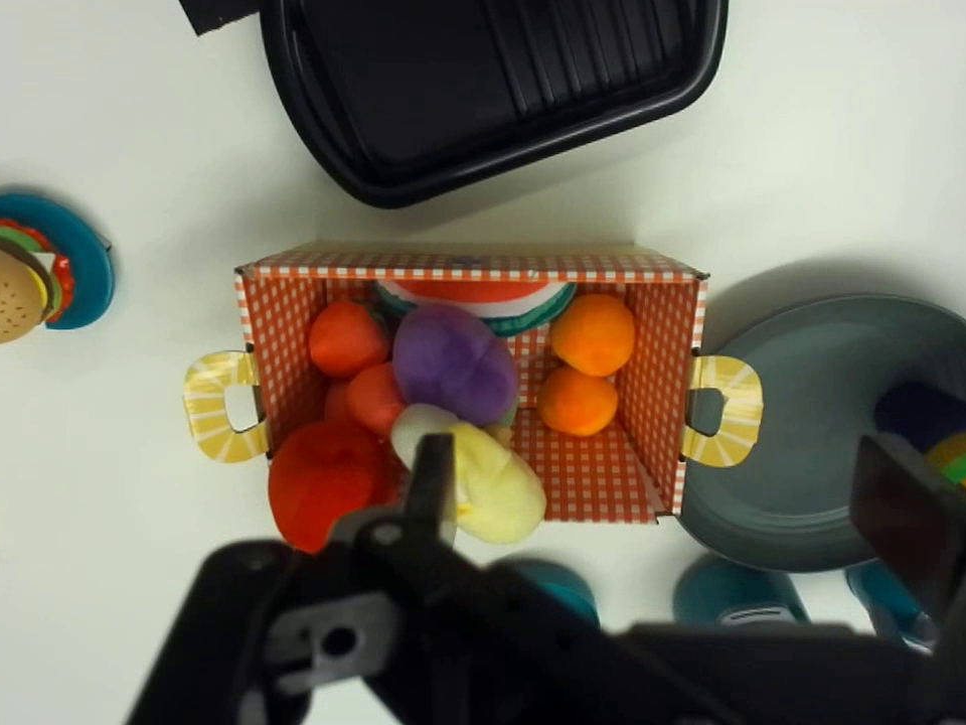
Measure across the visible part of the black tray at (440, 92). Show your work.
Actual span ~ 23.5 cm
Edges: (284, 104), (688, 104)
Span in the image = 688 - 284 = 404 px
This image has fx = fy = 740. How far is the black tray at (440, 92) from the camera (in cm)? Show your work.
Depth = focal length * actual span / span in the image = 740 * 23.5 / 404 = 43.0 cm
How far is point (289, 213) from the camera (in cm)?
49.2
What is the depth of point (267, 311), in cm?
43.6
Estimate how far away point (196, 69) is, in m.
0.447
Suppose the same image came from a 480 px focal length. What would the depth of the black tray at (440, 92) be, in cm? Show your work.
Depth = focal length * actual span / span in the image = 480 * 23.5 / 404 = 27.9 cm
